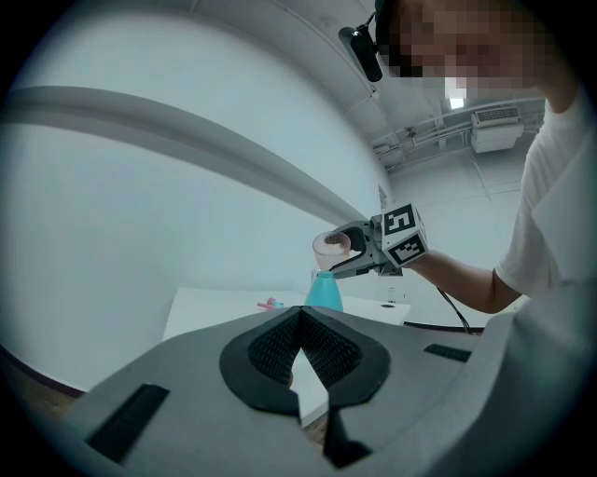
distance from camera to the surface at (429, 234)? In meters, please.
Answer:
1.94 meters
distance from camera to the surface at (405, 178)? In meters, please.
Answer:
2.42 meters
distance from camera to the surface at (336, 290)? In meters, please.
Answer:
0.23 meters
